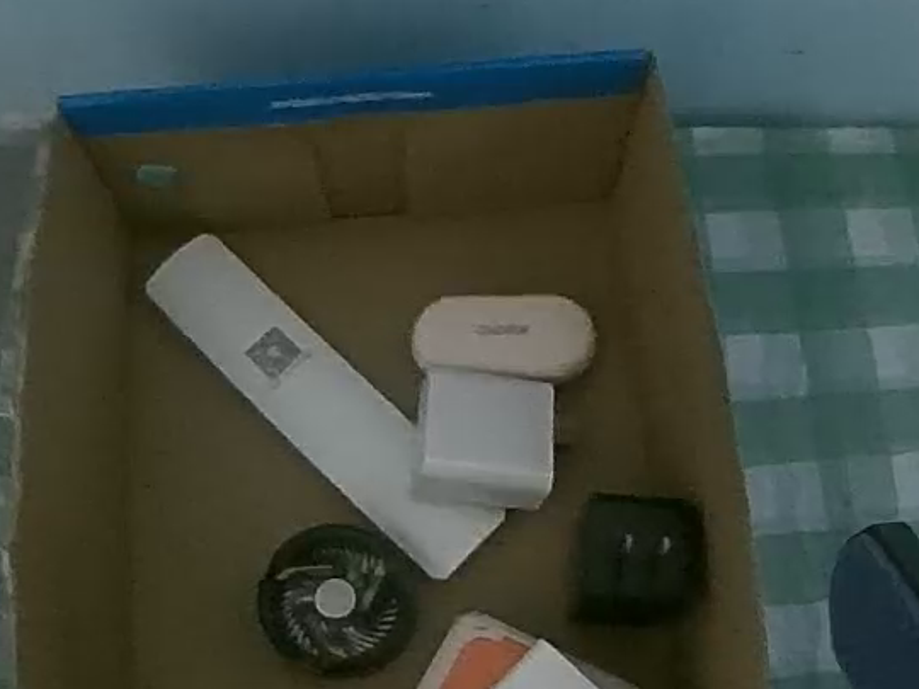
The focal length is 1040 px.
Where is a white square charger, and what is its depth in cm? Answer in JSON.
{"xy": [487, 438], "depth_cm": 40.1}
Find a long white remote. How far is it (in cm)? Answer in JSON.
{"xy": [322, 404], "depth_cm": 43.2}
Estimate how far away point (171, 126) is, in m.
0.40
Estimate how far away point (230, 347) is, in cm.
44.5
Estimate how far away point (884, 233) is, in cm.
47.0
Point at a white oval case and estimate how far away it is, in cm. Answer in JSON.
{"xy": [504, 339], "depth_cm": 42.7}
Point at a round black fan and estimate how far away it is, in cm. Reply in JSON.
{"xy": [334, 599], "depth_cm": 37.9}
